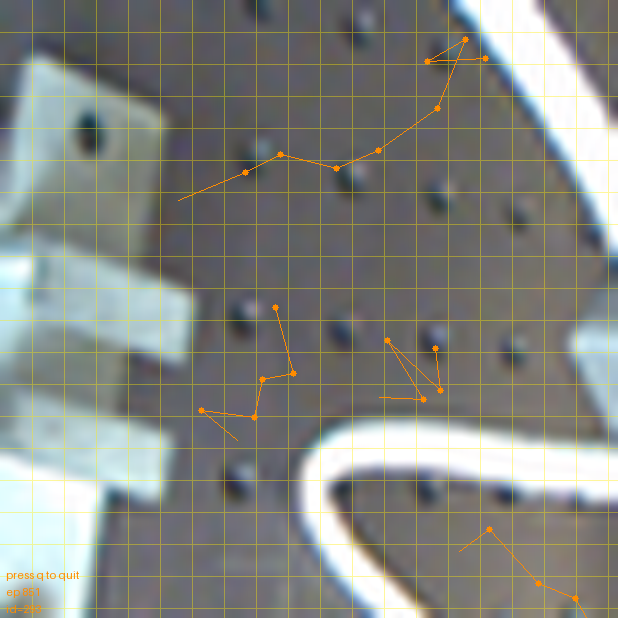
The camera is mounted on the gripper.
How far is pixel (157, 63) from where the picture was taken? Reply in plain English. The distance between the lens and pixel (157, 63) is 23.8 cm.
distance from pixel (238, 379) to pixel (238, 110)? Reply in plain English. The distance of pixel (238, 379) from pixel (238, 110) is about 4.0 cm.
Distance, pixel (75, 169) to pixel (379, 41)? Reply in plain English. The segment joining pixel (75, 169) and pixel (379, 41) has a length of 7.7 cm.
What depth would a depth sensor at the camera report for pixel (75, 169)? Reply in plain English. Pixel (75, 169) is at a depth of 22.5 cm.
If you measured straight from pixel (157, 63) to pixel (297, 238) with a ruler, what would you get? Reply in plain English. The vector from pixel (157, 63) to pixel (297, 238) has a length of 4.1 cm.
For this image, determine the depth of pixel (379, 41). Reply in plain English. Pixel (379, 41) appears at a camera distance of 26.9 cm.
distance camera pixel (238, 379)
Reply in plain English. The depth of pixel (238, 379) is 24.8 cm.
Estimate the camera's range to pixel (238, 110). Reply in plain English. The camera's distance to pixel (238, 110) comes out to 24.8 cm.
